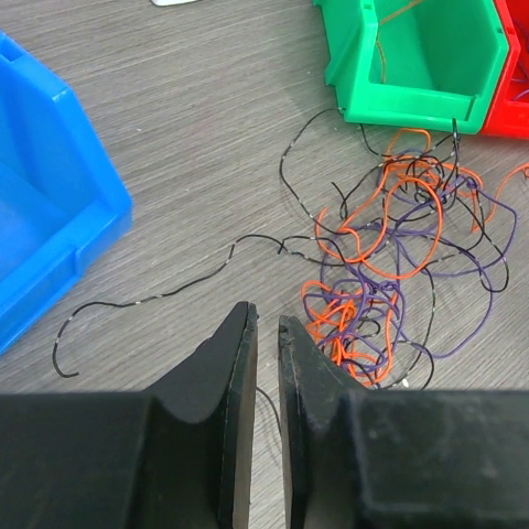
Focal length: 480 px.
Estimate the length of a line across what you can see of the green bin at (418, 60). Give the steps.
True size ≈ 13.4 cm
Edge pixels: (327, 66), (503, 66)
Apparent size = 503 − 327 = 176 px
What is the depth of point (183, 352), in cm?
28.8
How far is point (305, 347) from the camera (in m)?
0.11
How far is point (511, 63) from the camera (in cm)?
36.4
